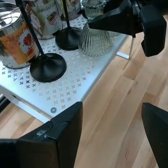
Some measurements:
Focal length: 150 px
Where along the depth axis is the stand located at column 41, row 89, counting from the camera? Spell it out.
Twenty-seven centimetres
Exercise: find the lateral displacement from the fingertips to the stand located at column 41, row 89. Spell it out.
Eleven centimetres left
